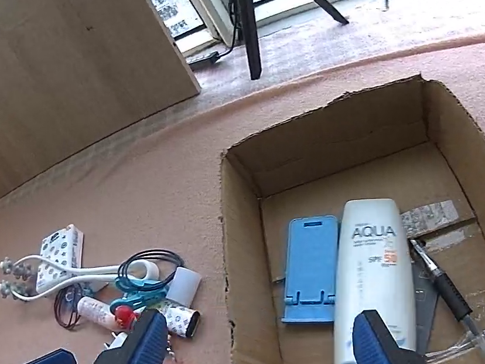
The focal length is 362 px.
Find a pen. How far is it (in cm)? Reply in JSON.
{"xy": [450, 302], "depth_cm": 19.2}
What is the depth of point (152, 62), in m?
0.415
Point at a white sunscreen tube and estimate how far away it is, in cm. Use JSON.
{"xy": [374, 285], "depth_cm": 19.6}
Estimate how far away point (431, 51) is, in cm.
32.3
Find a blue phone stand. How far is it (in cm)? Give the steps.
Pixel: (311, 270)
Endpoints: (306, 323), (313, 216)
Span in the image = √((313 - 306)² + (323 - 216)²) = 107 px
True span ≈ 7.6 cm
Distance = focal length · true span / span in the image = 362 · 7.6 / 107 = 25.7 cm
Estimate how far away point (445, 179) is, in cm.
24.0
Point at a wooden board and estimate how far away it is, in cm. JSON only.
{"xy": [23, 21], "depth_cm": 35.4}
